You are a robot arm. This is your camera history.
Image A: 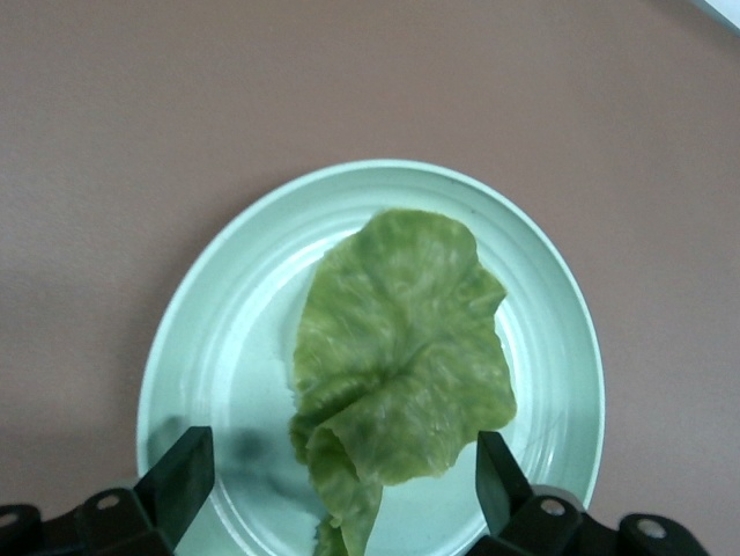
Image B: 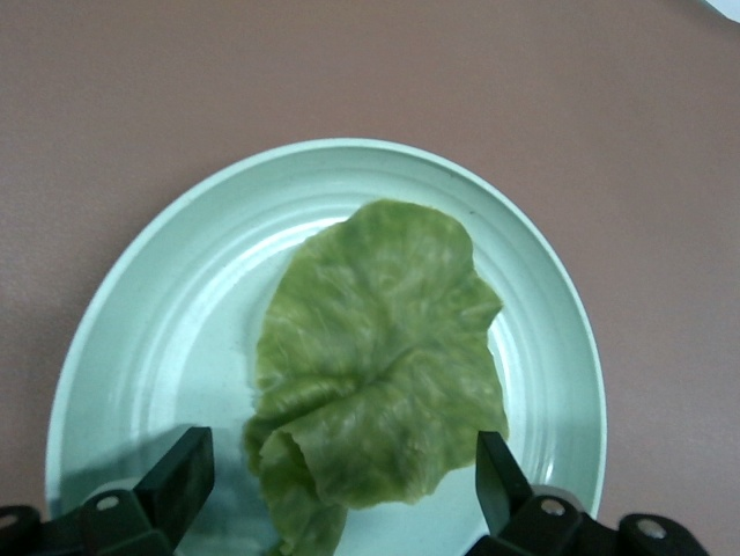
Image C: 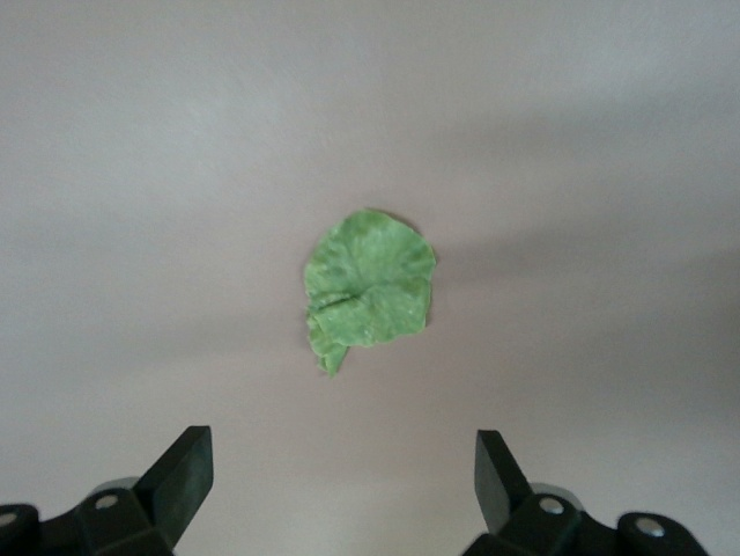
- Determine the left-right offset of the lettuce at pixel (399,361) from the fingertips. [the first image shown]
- 2.1 centimeters right.
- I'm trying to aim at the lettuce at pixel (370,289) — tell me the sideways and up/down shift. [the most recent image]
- Just 0.7 centimeters right and 4.0 centimeters up.
